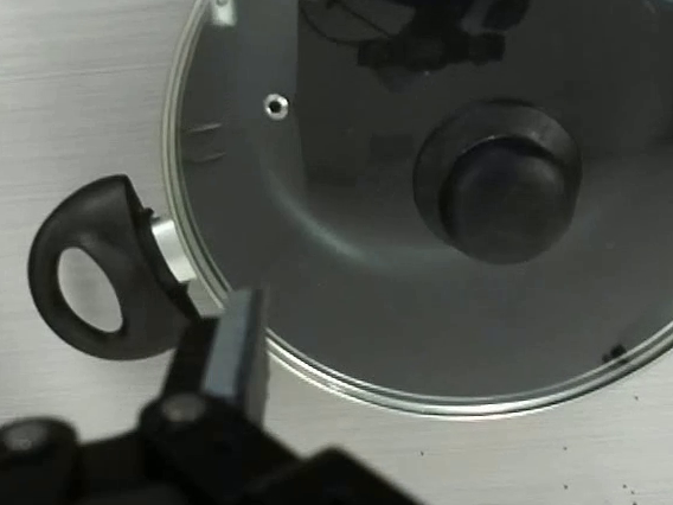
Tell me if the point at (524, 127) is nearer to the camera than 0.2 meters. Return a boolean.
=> false
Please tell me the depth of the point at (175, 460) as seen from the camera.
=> ~0.107 meters
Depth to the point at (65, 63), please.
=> ~0.439 meters
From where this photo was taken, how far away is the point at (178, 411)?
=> ~0.114 meters
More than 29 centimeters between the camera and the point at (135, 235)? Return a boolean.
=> true
